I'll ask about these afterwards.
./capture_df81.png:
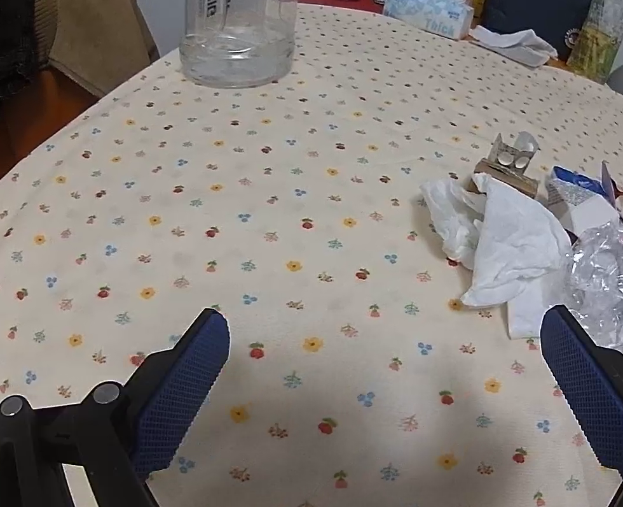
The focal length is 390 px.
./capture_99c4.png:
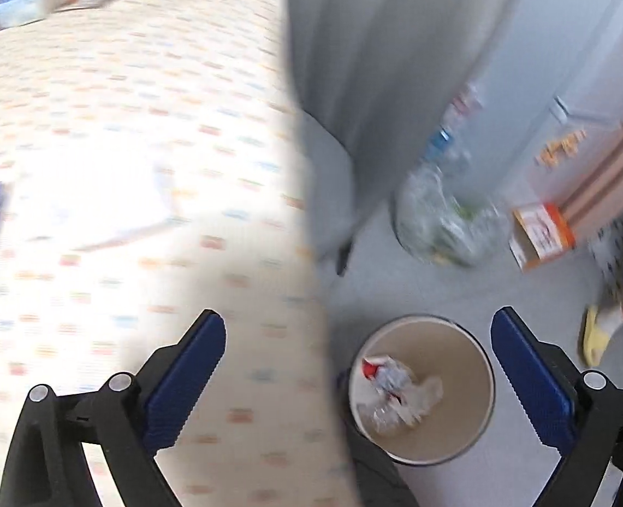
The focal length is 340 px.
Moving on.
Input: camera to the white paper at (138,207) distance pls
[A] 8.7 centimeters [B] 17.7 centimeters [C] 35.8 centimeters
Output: B
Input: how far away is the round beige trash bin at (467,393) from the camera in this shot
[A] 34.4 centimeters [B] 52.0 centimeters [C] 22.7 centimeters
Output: B
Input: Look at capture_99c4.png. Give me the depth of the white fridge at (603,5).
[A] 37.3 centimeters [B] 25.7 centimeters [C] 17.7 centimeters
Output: A
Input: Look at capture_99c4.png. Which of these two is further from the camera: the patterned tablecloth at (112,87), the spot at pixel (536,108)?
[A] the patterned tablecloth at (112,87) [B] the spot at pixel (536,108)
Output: B
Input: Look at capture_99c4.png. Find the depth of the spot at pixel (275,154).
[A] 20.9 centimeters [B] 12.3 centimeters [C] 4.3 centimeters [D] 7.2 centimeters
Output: A
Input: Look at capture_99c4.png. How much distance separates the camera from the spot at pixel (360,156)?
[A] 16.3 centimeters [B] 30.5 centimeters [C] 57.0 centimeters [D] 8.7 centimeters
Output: C
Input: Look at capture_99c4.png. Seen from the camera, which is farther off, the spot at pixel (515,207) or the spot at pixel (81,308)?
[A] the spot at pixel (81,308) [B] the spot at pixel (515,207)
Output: B
